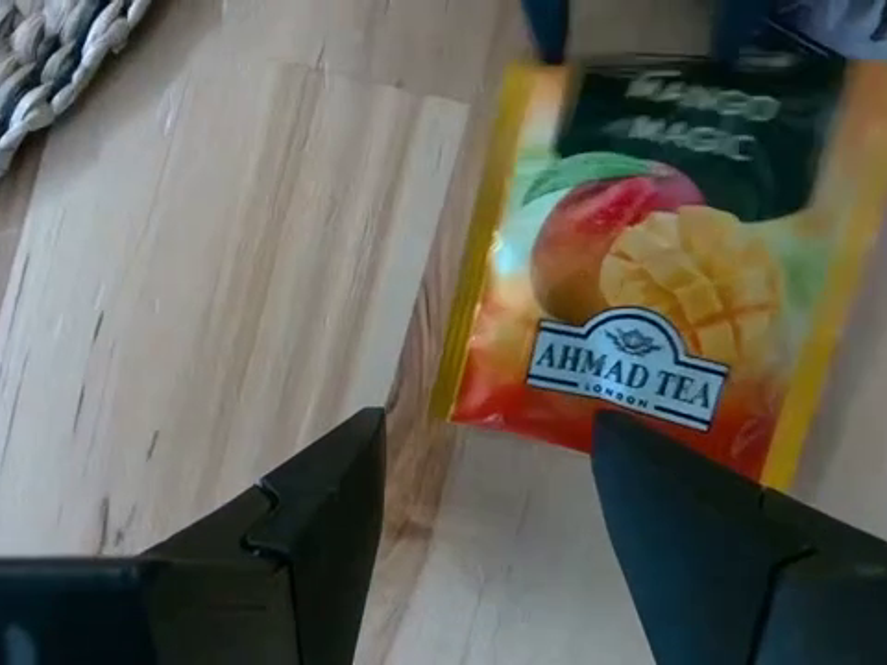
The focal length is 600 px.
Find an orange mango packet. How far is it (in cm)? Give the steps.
Location: (664, 278)
Opposite edges: (476, 199), (859, 283)
Apparent size = √((859 − 476)² + (283 − 199)²) = 392 px
Real size ≈ 6.1 cm
Depth = focal length × real size / apparent size = 600 × 6.1 / 392 = 9.3 cm
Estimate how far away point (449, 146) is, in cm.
10.9
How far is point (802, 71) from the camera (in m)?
0.089
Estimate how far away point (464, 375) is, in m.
0.100
